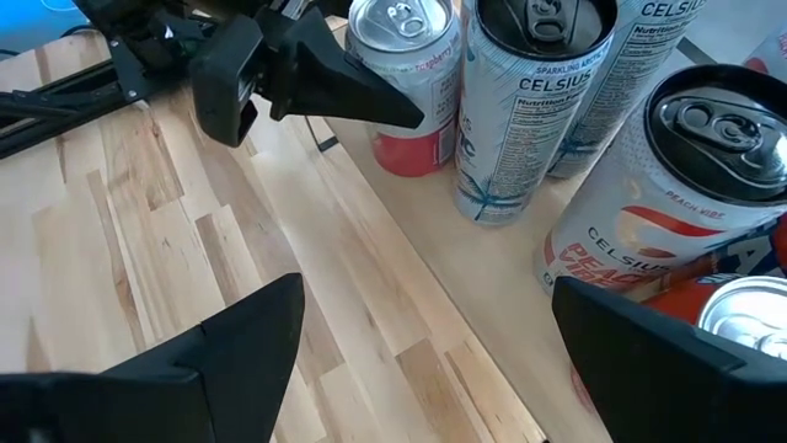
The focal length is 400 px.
**Where would you grab the white can at pixel (684, 186), its left or right side, to pull it out toward the nearest side edge of the image?**
Right

**Is the white can at pixel (684, 186) the wrong answer to 'which is more to the left in this image, the white can at pixel (684, 186) or the silver can at pixel (536, 48)?'**
Yes

